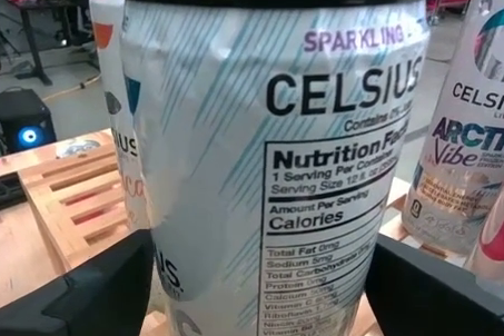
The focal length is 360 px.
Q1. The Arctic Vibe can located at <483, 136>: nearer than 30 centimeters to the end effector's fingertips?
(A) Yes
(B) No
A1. A

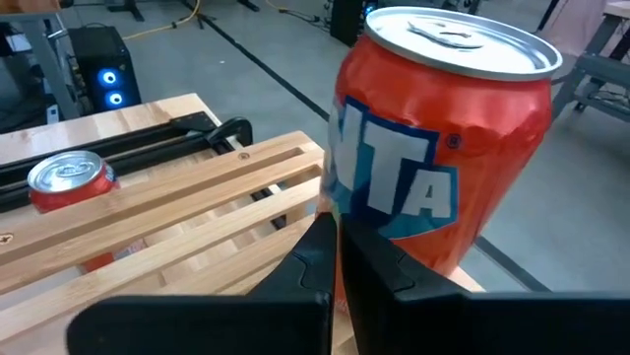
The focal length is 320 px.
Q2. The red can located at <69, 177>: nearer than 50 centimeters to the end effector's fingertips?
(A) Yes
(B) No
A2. A

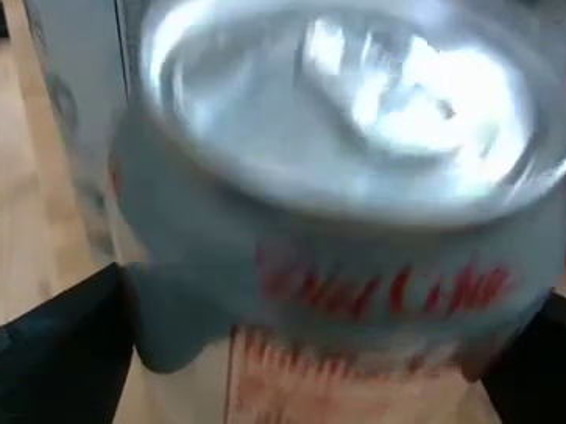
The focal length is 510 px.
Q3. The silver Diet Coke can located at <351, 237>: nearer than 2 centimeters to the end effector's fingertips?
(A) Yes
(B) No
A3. B

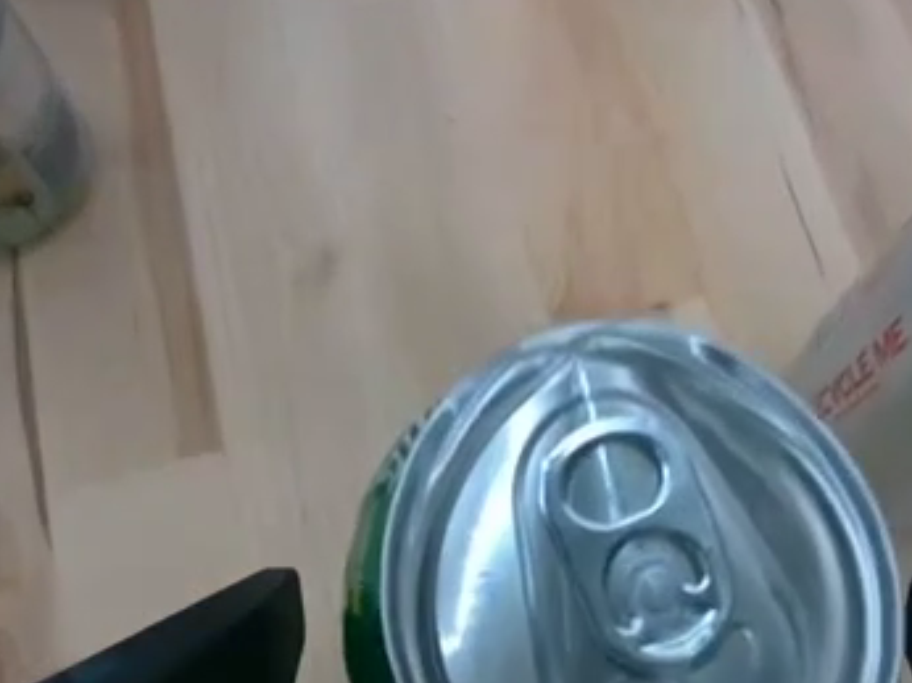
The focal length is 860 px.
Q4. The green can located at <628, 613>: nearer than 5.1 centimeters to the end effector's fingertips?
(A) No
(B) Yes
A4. B

